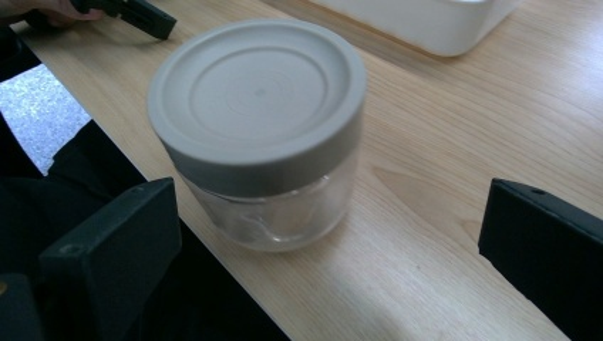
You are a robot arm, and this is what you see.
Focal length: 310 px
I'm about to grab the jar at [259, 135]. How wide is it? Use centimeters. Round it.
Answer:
roughly 7cm
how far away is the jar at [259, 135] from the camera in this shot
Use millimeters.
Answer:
104mm or so.
